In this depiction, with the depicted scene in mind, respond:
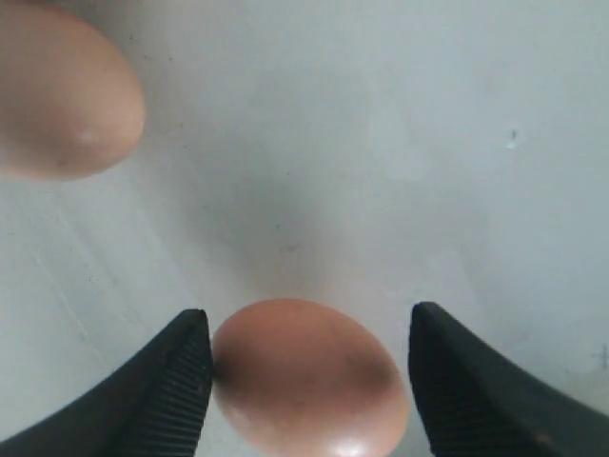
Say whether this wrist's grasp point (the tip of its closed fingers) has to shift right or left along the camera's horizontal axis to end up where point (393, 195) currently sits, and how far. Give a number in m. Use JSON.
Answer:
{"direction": "right", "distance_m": 0.028}

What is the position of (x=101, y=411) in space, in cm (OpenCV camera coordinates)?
(-3.1, 3.1, 7.4)

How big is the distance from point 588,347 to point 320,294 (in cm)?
9.7

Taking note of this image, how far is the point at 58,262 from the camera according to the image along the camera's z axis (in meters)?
0.164

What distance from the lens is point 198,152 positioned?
152 mm

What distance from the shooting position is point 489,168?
0.151 m

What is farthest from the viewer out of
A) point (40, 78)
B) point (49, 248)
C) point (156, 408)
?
point (49, 248)

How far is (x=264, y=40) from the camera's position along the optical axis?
142mm

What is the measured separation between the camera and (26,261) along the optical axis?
16.4 cm

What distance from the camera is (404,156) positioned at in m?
0.151

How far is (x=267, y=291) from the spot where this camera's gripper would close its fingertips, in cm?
4.8

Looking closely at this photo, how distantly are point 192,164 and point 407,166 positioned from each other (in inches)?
2.75

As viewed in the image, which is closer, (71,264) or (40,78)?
(40,78)

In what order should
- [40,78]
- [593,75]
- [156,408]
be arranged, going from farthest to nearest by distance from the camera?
[593,75] > [40,78] > [156,408]

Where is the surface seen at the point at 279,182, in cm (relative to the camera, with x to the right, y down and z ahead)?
(-0.8, -0.9, 15.4)

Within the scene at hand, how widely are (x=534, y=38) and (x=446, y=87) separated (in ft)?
0.092

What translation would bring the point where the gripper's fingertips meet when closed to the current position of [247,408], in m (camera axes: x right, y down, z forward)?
(-0.015, 0.015, -0.006)

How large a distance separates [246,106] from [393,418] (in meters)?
0.098

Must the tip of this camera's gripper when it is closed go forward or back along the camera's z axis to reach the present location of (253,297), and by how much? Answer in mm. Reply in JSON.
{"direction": "forward", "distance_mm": 46}

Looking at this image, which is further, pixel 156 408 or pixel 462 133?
pixel 462 133

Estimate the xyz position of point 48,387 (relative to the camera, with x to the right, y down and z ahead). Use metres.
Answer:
(-0.096, 0.067, 0.179)

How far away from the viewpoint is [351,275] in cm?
16.3

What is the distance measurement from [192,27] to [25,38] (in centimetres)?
4.9

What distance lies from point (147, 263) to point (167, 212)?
20 millimetres

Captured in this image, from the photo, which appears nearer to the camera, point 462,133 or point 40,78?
point 40,78

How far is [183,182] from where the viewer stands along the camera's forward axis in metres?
0.155

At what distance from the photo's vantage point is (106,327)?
6.75 inches
